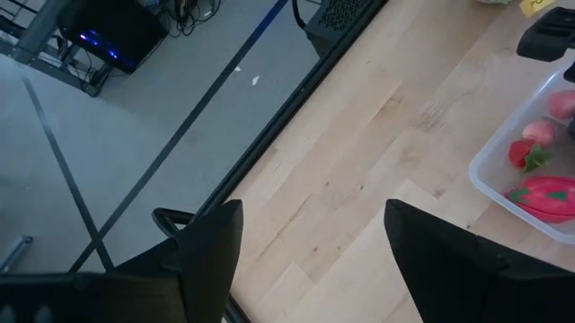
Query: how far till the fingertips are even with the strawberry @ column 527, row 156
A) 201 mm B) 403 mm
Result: A)
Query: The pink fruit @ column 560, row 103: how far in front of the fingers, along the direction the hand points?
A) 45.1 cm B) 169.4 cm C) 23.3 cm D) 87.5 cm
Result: C)
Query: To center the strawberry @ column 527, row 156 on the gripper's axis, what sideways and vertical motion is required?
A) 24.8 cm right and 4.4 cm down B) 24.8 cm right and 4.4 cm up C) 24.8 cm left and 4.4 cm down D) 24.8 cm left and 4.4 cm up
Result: A)
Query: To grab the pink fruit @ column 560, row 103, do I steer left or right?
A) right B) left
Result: A)
